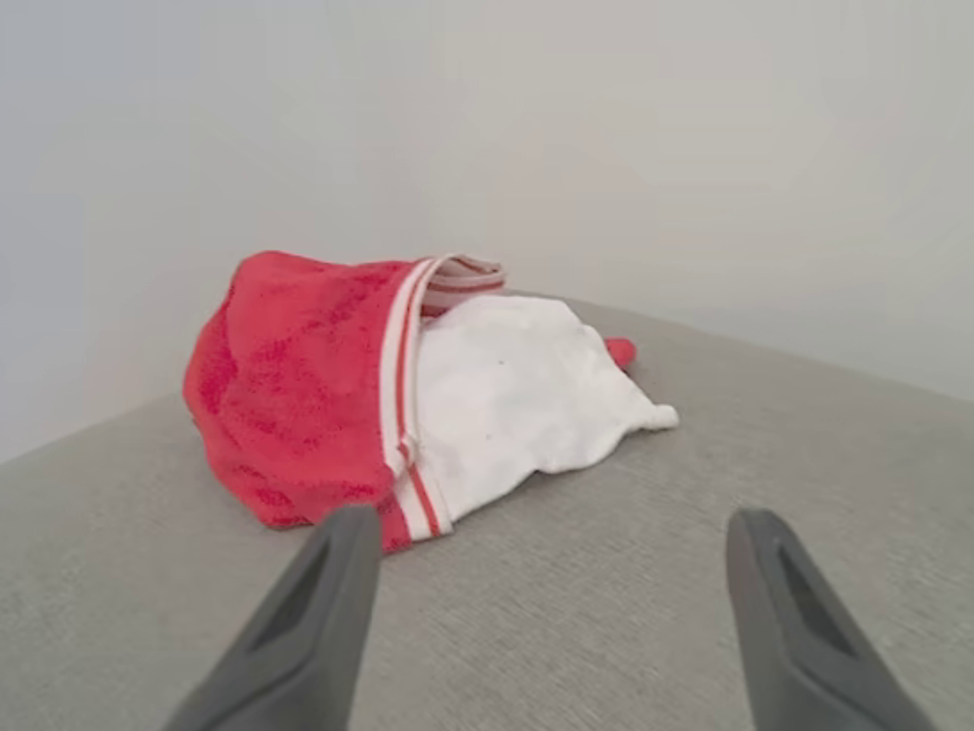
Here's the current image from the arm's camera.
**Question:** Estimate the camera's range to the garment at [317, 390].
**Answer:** 36.9 cm

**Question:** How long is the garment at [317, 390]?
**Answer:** 21.5 cm

